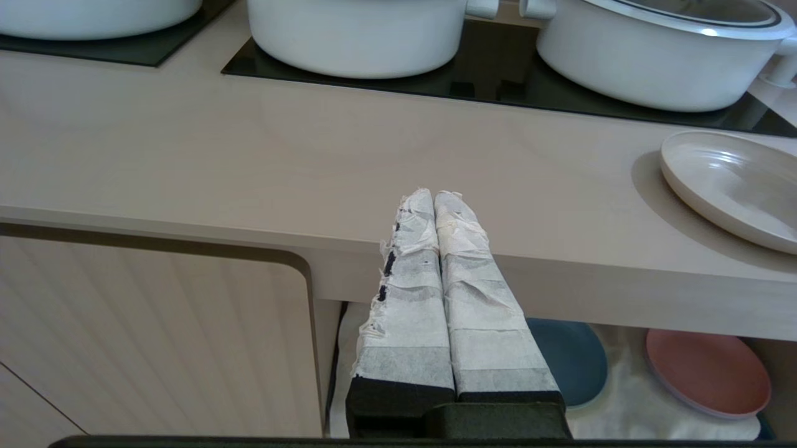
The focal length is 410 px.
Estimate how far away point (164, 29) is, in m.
0.600
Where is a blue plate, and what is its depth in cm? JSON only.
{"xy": [570, 361], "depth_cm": 74.4}
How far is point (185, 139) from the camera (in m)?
0.414
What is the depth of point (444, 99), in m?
0.535
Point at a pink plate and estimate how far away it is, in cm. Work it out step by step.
Position in the image: (707, 373)
Endpoints: (652, 369), (770, 381)
Span in pixels = sqrt((770 - 652)^2 + (381 - 369)^2) = 119 px
Physical span: about 20.2 cm
Distance from the camera = focal length * physical span / span in pixels = 410 * 20.2 / 119 = 69.6 cm
